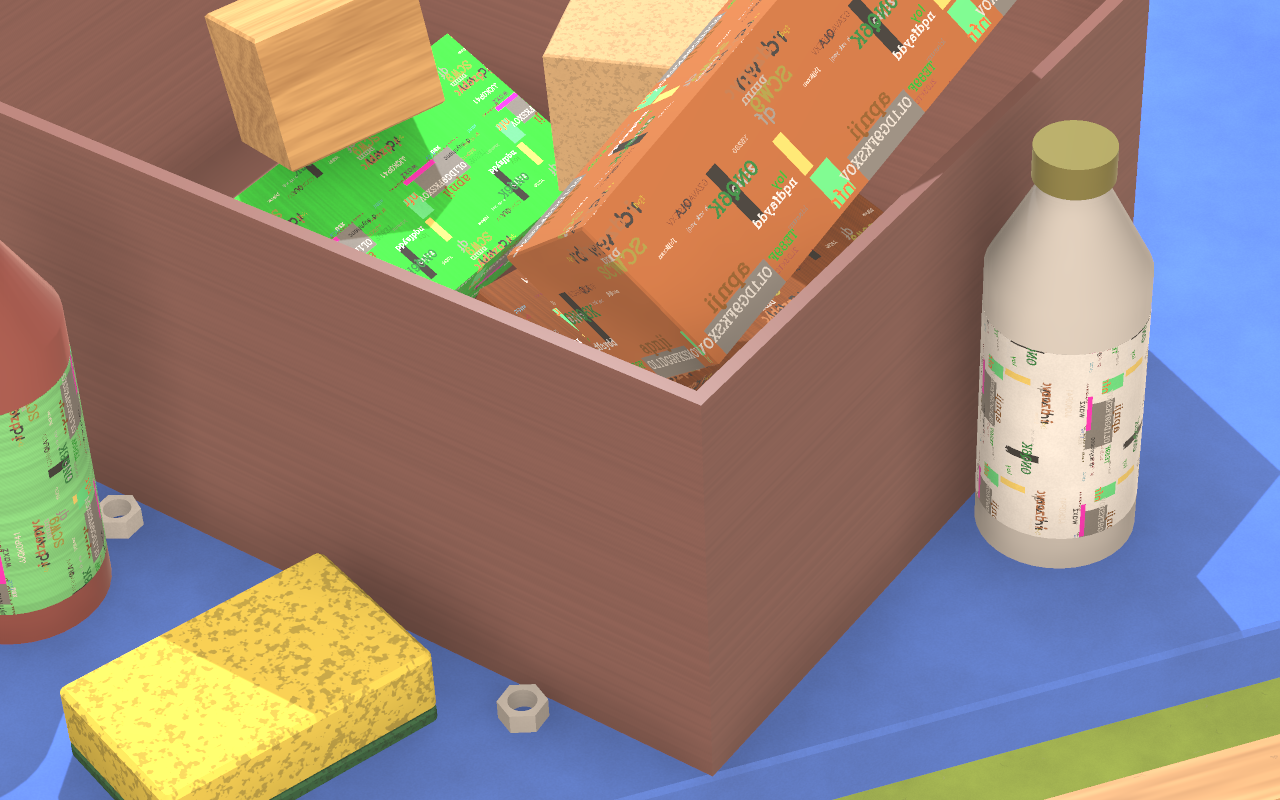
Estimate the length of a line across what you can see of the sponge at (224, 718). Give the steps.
Real size ≈ 11.9 cm
Endpoints: (100, 784), (401, 626)
Size in pixels = √((401 − 100)² + (784 − 626)²) = 340 px
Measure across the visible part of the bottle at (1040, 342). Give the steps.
Real size ≈ 5.9 cm
Endpoints: (981, 339), (1147, 348)
Size in pixels = √((1147 − 981)² + (348 − 339)²) = 166 px
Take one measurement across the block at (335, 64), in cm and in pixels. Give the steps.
Real size ≈ 8.4 cm
Endpoints: (229, 97), (428, 37)
Size in pixels = √((428 − 229)² + (97 − 37)²) = 208 px
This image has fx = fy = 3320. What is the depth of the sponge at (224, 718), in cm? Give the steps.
Depth = focal length × real size ÷ size in pixels = 3320 × 11.9 ÷ 340 = 116.2 cm
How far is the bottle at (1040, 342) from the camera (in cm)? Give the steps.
Depth = focal length × real size ÷ size in pixels = 3320 × 5.9 ÷ 166 = 118.0 cm
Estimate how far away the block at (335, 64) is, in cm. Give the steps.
Depth = focal length × real size ÷ size in pixels = 3320 × 8.4 ÷ 208 = 134.1 cm
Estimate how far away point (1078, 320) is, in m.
1.169
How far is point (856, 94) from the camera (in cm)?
113.8
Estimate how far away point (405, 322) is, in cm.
112.8
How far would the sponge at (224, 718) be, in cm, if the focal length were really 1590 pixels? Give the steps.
Depth = focal length × real size ÷ size in pixels = 1590 × 11.9 ÷ 340 = 55.6 cm
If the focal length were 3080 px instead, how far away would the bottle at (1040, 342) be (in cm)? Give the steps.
Depth = focal length × real size ÷ size in pixels = 3080 × 5.9 ÷ 166 = 109.5 cm
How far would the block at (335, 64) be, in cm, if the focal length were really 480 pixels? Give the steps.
Depth = focal length × real size ÷ size in pixels = 480 × 8.4 ÷ 208 = 19.4 cm
